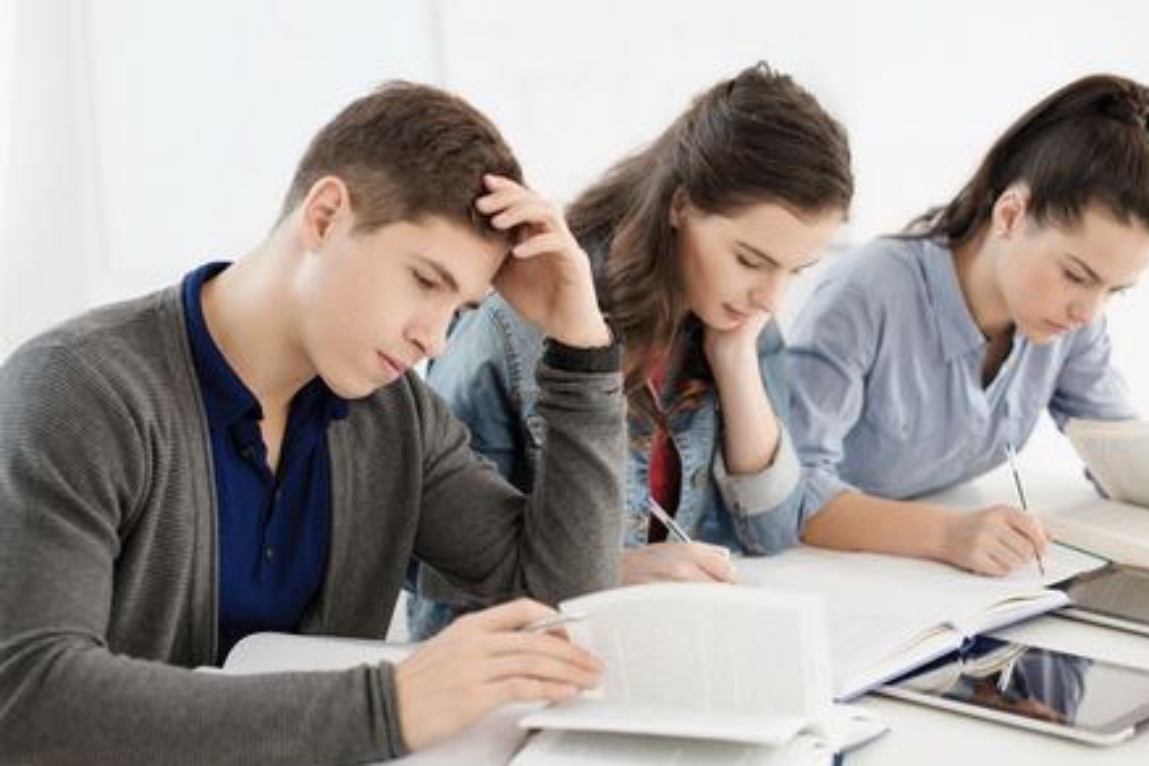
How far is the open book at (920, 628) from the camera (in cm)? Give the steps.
Edge pixels: (736, 566), (1103, 564)
Real size: about 34.6 cm
Size in pixels = sqrt((1103 - 736)^2 + (566 - 564)^2) = 367 px
Focal length: about 1490 px
Depth = focal length * real size / size in pixels = 1490 * 34.6 / 367 = 140.5 cm
